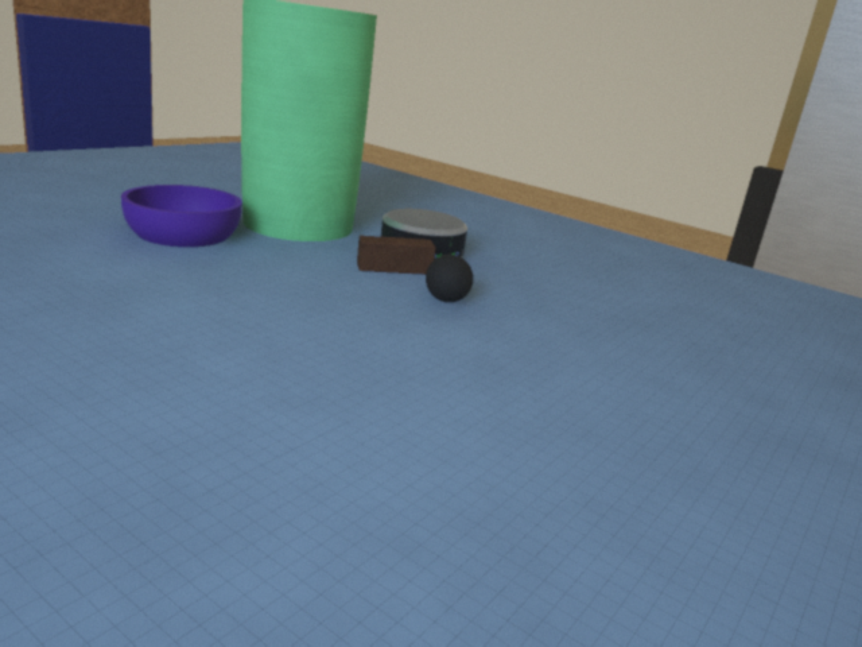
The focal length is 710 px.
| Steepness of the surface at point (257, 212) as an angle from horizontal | 87 deg |
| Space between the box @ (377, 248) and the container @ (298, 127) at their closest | 69 millimetres |
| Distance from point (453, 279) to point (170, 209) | 314 millimetres |
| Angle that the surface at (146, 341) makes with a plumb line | 90 deg |
